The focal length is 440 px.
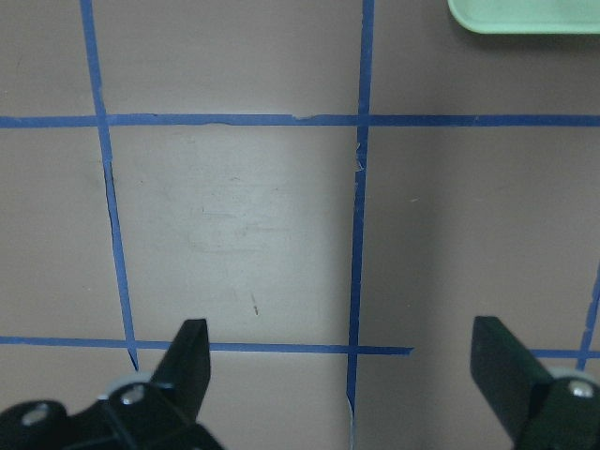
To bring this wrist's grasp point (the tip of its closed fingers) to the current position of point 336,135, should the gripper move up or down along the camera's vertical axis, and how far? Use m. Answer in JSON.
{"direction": "up", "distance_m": 0.119}

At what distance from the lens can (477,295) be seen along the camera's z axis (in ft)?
1.445

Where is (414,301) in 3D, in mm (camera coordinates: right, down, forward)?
(108, 79, 444)

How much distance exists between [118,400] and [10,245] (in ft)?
1.420

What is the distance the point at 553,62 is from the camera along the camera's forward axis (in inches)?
14.76

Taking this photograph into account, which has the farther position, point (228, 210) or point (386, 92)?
point (228, 210)

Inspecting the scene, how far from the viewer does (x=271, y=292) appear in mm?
446

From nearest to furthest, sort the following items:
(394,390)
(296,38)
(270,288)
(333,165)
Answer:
(296,38) < (333,165) < (270,288) < (394,390)

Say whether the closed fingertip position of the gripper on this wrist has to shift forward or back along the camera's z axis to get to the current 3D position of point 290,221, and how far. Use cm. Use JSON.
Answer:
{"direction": "forward", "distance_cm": 26.4}

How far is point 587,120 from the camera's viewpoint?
15.26 inches

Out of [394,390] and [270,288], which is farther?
[394,390]

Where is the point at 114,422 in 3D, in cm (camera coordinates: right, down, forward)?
(-4.0, 4.1, 9.0)

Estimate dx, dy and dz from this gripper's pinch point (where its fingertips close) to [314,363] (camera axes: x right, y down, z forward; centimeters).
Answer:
(-0.4, 11.1, 31.0)

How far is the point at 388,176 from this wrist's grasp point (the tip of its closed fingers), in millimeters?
270

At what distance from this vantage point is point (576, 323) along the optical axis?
44.6 centimetres

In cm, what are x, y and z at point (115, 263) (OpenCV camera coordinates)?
(-19.4, 4.1, 44.3)

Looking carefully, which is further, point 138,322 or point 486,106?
point 138,322

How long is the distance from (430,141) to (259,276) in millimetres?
209

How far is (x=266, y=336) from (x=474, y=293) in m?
0.217

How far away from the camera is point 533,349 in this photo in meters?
0.456

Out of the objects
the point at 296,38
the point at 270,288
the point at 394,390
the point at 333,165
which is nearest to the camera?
the point at 296,38

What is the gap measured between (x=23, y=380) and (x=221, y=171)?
1.109 feet

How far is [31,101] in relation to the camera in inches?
15.72

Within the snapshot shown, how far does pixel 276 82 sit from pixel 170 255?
0.649ft

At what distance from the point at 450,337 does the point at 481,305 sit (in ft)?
0.152

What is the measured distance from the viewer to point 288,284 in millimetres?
443

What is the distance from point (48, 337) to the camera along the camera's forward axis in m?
0.473
